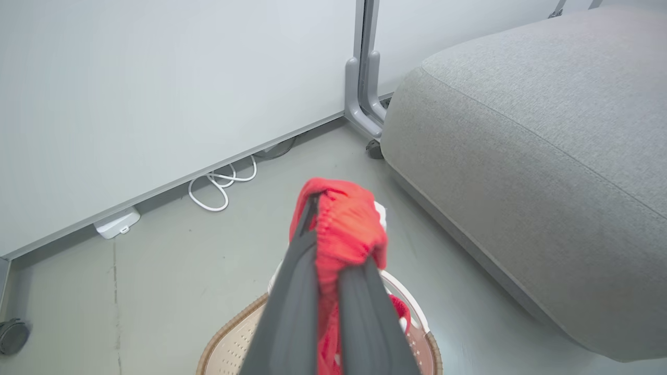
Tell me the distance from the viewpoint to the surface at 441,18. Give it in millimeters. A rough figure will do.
772 mm
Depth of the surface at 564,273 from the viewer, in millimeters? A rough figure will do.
327 mm
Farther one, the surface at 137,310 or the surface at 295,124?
the surface at 295,124
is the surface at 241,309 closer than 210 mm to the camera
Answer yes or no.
no
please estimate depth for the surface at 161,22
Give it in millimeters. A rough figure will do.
416 mm
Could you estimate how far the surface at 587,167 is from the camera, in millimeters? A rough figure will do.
289 mm
